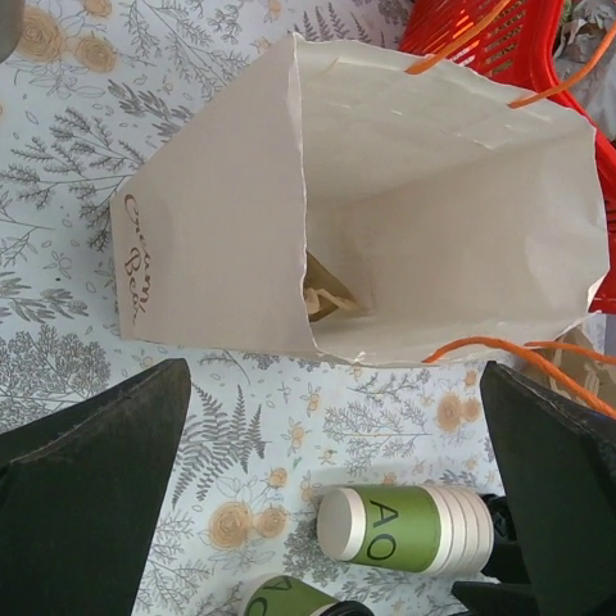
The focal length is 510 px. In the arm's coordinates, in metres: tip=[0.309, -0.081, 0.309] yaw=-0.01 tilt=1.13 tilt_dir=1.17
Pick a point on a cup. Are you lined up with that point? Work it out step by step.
Cup: at (275, 596)
Spot straight below the gripper: (97, 368)
Error right in the image ≈ 0.138 m
Error up in the image ≈ -0.186 m
Image right, in the arm's axes = (cos(yaw), sin(yaw)) = (cos(-0.01), sin(-0.01)) = (1.000, -0.010)
Image up, in the arm's axes = (-sin(yaw), cos(yaw)) = (0.010, 1.000)
Move = error right · image right + error up · image up = 0.138 · (1.000, -0.010) + (-0.186) · (0.010, 1.000) = (0.136, -0.187) m
Goal = tip + move = (0.309, -0.081) + (0.136, -0.187) = (0.445, -0.268) m
Distance to move = √(0.136² + (-0.187)²) = 0.231 m
Lined up (within 0.02 m)? 0.231 ≥ 0.02, so no
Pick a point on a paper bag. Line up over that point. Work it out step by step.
Paper bag: at (448, 202)
Spot straight below the gripper: (97, 368)
Error right in the image ≈ 0.170 m
Error up in the image ≈ 0.115 m
Image right, in the arm's axes = (cos(yaw), sin(yaw)) = (cos(-0.01), sin(-0.01)) = (1.000, -0.010)
Image up, in the arm's axes = (-sin(yaw), cos(yaw)) = (0.010, 1.000)
Move = error right · image right + error up · image up = 0.170 · (1.000, -0.010) + 0.115 · (0.010, 1.000) = (0.171, 0.113) m
Goal = tip + move = (0.309, -0.081) + (0.171, 0.113) = (0.480, 0.032) m
Distance to move = √(0.171² + 0.113²) = 0.205 m
Lined up to begin with (within 0.02 m)? 0.205 ≥ 0.02, so no
